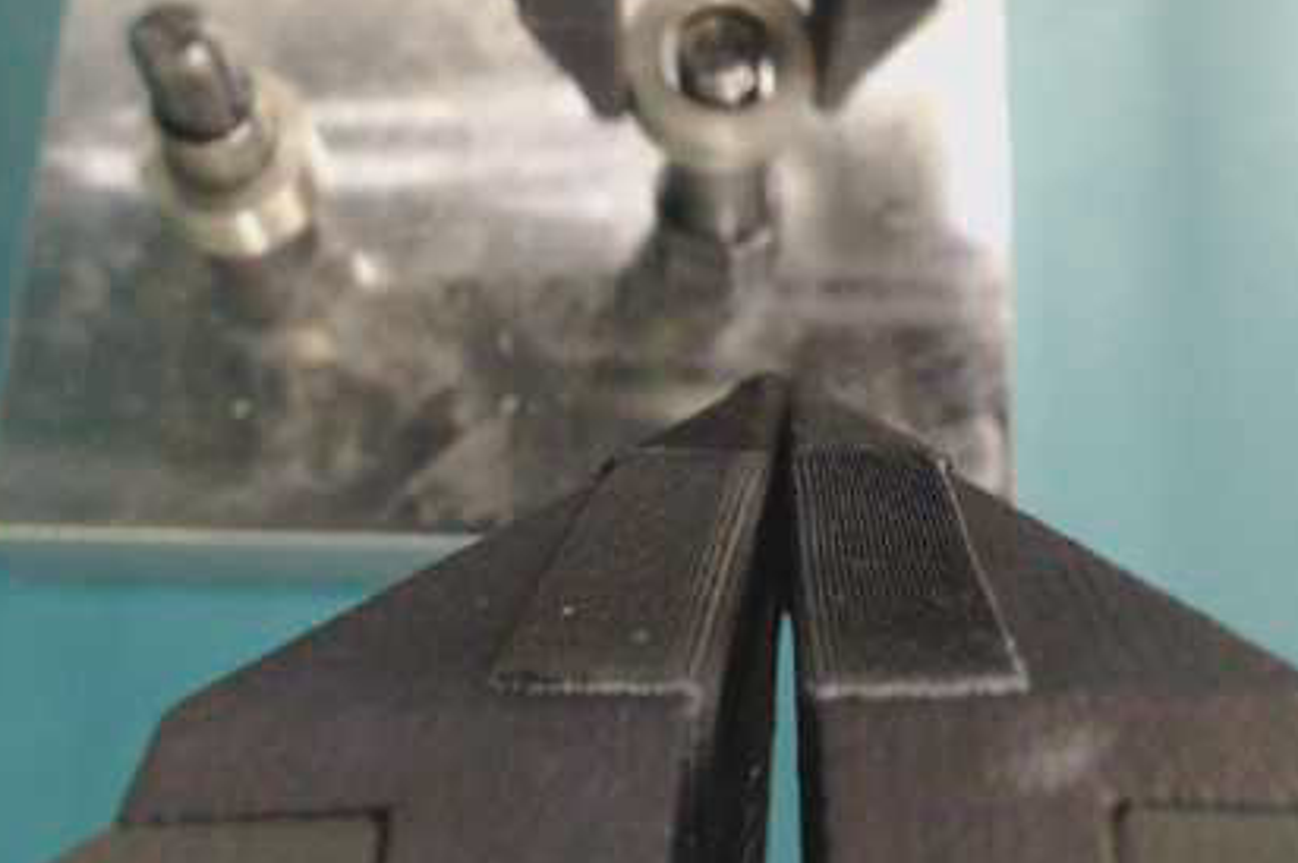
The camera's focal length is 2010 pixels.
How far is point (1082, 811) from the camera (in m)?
0.078
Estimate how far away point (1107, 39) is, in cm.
35.0
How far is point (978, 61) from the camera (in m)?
0.322
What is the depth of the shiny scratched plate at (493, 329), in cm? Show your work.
Actual size ≈ 14.7 cm
Edges: (25, 255), (1005, 288)
Size in the image = √((1005 - 25)² + (288 - 255)²) = 981 px
Distance from the camera = focal length × actual size / size in the image = 2010 × 14.7 / 981 = 30.1 cm
